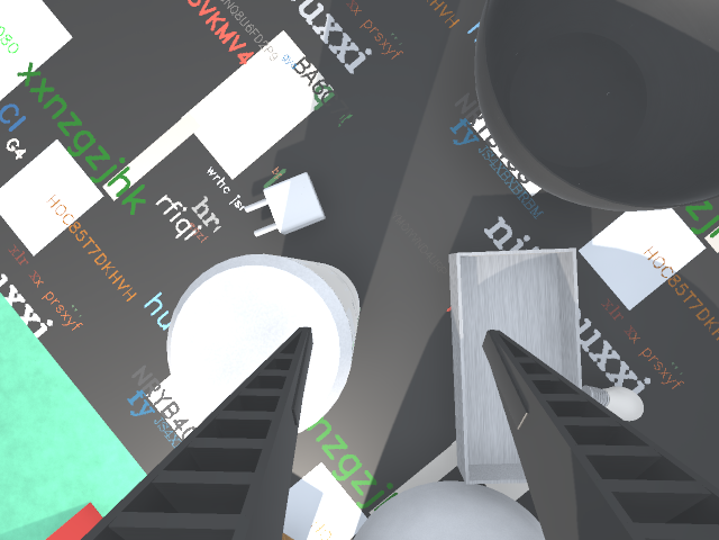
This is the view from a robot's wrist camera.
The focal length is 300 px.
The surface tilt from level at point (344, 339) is 44°.
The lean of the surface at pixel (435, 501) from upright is 8°.
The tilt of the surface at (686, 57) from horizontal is 39°.
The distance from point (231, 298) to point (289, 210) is 12.0 centimetres.
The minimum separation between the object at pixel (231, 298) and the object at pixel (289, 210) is 2.5 centimetres.
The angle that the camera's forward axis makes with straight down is 1°.
